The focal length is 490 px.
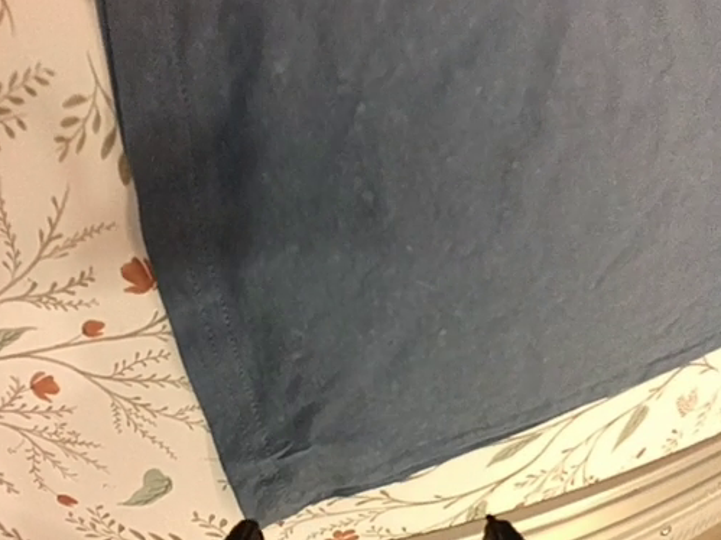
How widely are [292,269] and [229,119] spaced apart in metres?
0.05

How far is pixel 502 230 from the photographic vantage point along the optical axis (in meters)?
0.17

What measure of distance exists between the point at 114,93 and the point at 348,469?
6.36 inches

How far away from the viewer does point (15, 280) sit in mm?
132

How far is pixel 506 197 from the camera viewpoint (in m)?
0.17

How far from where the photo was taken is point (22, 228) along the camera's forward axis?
5.03 inches

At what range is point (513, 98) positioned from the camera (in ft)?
0.50

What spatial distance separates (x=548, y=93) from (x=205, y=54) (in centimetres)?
11.2

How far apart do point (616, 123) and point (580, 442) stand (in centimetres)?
15.7

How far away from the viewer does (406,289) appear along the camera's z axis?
0.549ft

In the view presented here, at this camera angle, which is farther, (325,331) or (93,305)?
(325,331)

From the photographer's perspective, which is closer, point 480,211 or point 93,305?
point 93,305

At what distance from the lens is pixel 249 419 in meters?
0.17

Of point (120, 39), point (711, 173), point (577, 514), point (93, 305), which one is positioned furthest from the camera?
point (577, 514)

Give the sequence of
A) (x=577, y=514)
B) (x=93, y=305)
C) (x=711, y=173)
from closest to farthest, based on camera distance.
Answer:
1. (x=93, y=305)
2. (x=711, y=173)
3. (x=577, y=514)

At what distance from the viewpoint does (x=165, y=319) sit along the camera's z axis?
0.492ft

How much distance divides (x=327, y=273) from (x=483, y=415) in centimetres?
9.5

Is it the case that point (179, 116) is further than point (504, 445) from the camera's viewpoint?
No

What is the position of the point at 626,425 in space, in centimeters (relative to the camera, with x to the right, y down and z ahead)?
(14.4, 8.3, 23.1)

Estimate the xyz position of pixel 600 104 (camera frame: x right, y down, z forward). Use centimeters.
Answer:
(8.8, -6.2, 16.1)

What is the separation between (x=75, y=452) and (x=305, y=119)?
147 millimetres

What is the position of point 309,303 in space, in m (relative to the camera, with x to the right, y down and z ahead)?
(-0.017, 0.011, 0.160)

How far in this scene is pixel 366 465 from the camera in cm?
19.1
